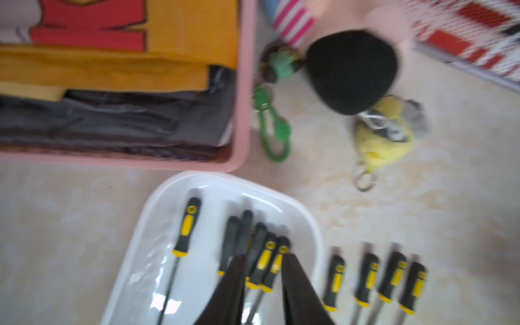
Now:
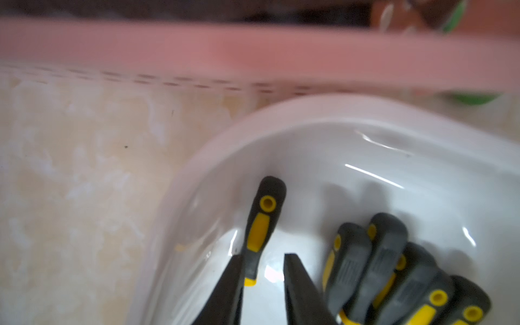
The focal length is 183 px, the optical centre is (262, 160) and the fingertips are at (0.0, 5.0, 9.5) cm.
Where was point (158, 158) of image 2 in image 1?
[131, 192]
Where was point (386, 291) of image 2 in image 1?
[248, 245]
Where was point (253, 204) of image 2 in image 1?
[184, 211]
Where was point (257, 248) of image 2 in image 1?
[187, 234]
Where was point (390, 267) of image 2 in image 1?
[247, 233]
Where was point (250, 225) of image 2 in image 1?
[182, 222]
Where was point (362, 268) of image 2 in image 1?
[235, 235]
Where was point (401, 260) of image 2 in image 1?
[254, 230]
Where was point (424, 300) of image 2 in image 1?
[264, 247]
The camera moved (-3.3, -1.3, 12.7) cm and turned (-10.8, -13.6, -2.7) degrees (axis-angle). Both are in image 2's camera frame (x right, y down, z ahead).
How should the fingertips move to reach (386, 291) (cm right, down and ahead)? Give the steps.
Same point in image 1: (248, 245)
Lens distortion: small
Without the rotation = (248, 245) rotated by (10.8, 13.6, 2.7) degrees = (288, 207)
Shift in x = 288 - 386 = -98 px
Pixels from centre = 288 - 262 = 26 px
Depth = (focal length × move right - pixels from centre × move ahead) / shift = (183 × (-3.3) - 26 × 12.7) / (-98) = (-603.9 - 330.2) / (-98) = -934.1 / (-98) = 9.5 cm
Right of the camera ≈ 6.5 cm
Down from the camera ≈ 6.4 cm
Offset = (right, down, depth) - fingertips = (6.5, 6.4, 9.5) - (0.0, 5.0, 9.5) = (6.5, 1.4, 0.0) cm
Between the fingers? no
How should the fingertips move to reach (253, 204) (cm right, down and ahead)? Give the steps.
Same point in image 1: (184, 211)
Lens distortion: small, but non-square pixels can throw off triangulation
Depth ≈ 10.1 cm
Right of the camera ≈ -0.4 cm
Down from the camera ≈ 2.3 cm
Offset = (right, down, depth) - fingertips = (-0.4, 2.3, 10.1) - (0.0, 5.0, 9.5) = (-0.4, -2.7, 0.6) cm
Between the fingers? no
